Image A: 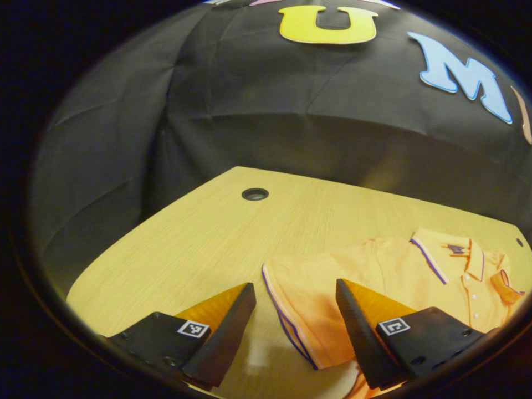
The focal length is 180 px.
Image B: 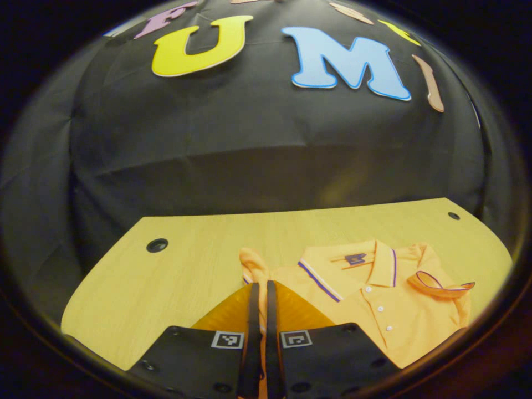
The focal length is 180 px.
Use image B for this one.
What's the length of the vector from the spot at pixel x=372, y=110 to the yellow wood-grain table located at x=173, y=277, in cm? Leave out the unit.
63.4
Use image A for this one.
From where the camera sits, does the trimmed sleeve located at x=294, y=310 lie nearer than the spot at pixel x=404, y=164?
Yes
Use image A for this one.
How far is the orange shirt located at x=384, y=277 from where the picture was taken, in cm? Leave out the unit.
16.0
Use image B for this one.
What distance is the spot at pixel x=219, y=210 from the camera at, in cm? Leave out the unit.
49.1
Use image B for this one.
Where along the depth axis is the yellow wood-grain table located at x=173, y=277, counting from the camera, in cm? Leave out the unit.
24.3
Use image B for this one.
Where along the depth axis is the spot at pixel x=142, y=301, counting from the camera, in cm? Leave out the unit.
18.0
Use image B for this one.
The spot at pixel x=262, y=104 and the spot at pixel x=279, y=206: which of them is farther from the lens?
spot at pixel x=279, y=206
